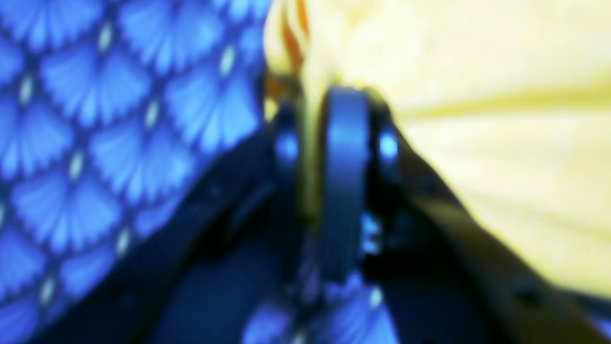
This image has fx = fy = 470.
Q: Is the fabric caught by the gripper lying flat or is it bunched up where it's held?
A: It is bunched up and creased where the gripper holds it.
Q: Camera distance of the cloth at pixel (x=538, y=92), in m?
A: 0.123 meters
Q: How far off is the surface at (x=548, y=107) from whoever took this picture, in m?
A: 0.125 meters
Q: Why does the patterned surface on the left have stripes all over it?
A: It has a scallop or fan pattern, not stripes.
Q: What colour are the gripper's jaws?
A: The gripper's jaws are black or very dark.
